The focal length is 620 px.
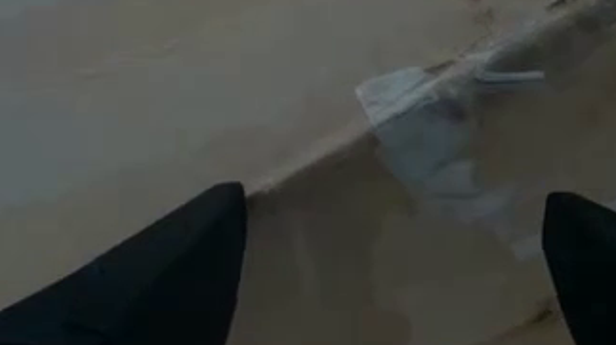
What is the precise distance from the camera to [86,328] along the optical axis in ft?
0.202

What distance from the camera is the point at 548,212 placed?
10.5 centimetres

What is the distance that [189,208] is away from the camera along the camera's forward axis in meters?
0.096

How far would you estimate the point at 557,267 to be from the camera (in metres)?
0.101

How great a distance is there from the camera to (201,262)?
0.086m

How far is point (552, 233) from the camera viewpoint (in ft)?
0.337

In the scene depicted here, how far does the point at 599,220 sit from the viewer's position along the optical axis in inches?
3.55
